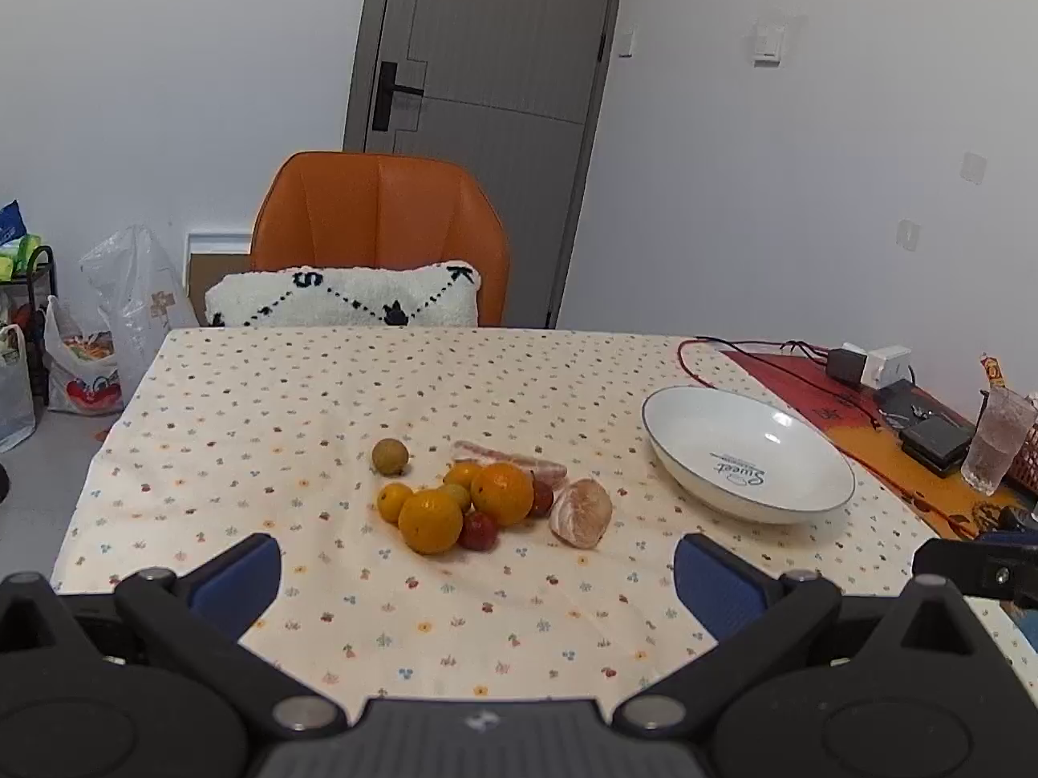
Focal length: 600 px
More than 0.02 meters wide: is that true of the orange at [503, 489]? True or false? True.
